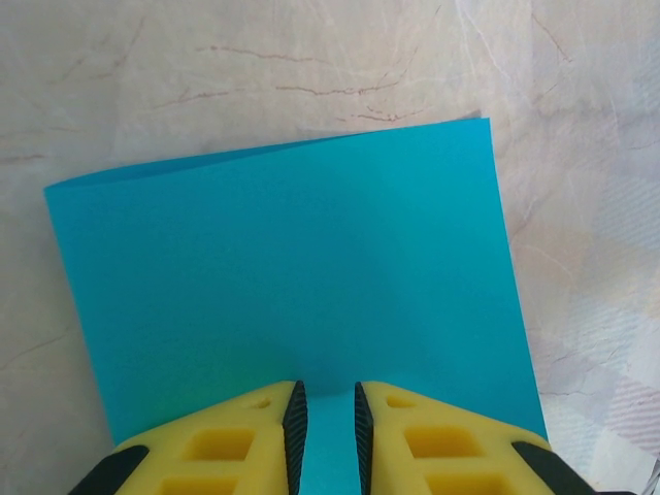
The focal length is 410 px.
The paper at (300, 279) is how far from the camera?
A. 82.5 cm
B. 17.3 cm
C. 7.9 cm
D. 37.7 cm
C

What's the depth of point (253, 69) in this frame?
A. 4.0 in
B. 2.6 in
B

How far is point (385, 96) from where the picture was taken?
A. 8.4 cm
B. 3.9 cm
A

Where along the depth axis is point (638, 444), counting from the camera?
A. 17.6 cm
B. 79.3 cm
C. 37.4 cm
C

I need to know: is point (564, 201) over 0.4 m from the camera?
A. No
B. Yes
A

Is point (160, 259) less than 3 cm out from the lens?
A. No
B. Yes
A

